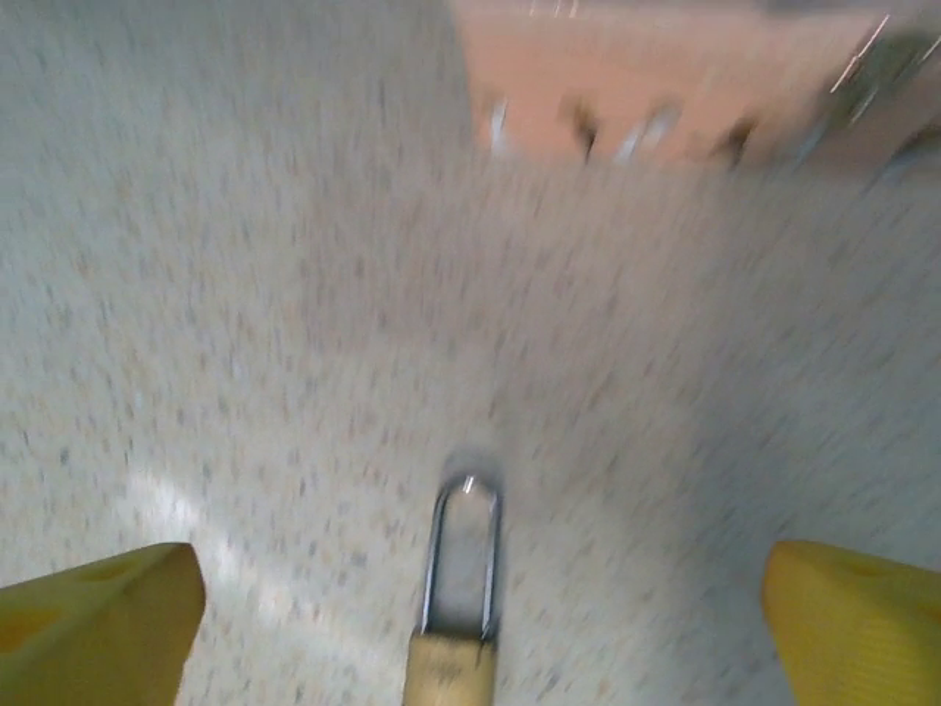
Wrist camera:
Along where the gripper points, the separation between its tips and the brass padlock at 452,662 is fifty-seven millimetres.
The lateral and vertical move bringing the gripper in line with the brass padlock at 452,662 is eight millimetres left and one hundred two millimetres down.
